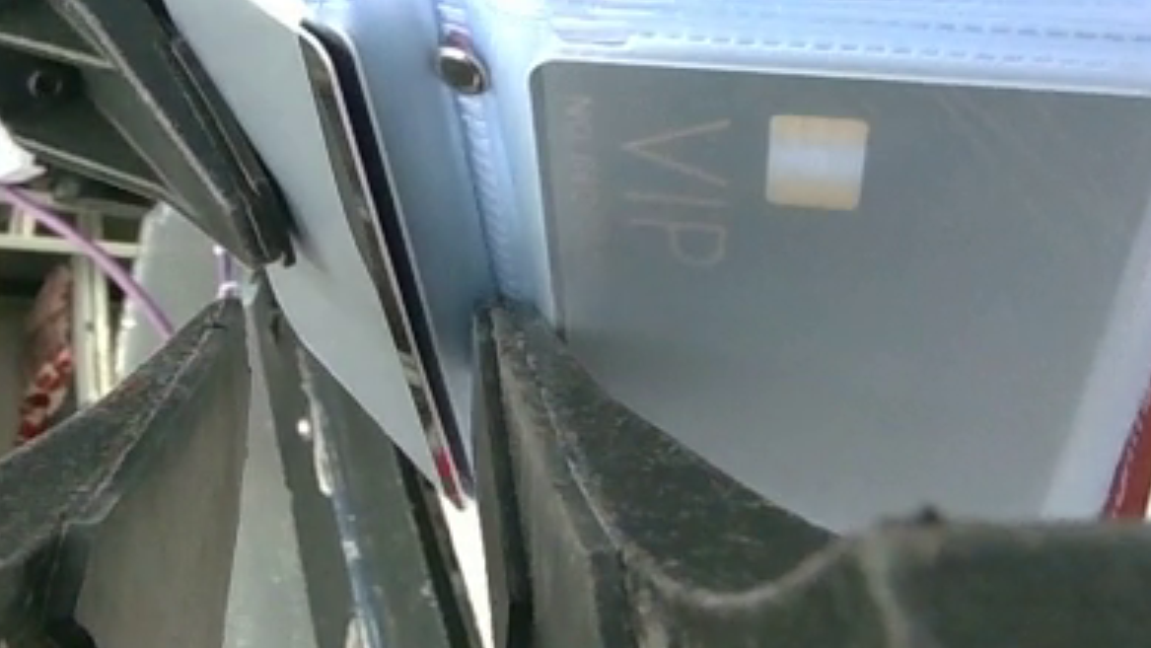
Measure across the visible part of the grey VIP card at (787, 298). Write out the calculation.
Physical size ~ 5.7 cm
Opposite edges: (554, 284), (1115, 319)
Size in the image = sqrt((1115 - 554)**2 + (319 - 284)**2) = 562 px
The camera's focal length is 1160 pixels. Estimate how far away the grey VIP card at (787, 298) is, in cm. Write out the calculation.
Distance from the camera = focal length * physical size / size in the image = 1160 * 5.7 / 562 = 11.8 cm
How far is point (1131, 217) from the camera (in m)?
0.11
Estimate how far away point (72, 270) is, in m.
3.10
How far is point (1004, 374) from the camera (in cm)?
12.3
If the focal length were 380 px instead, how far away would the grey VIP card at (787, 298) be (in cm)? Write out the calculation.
Distance from the camera = focal length * physical size / size in the image = 380 * 5.7 / 562 = 3.9 cm
